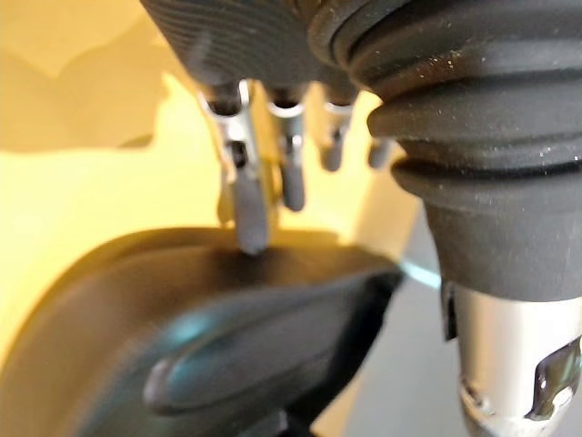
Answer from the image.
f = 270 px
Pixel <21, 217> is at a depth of 0.09 m.
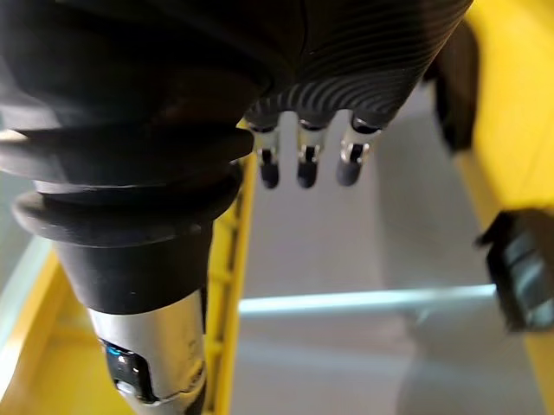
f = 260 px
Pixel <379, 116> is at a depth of 0.11 m.
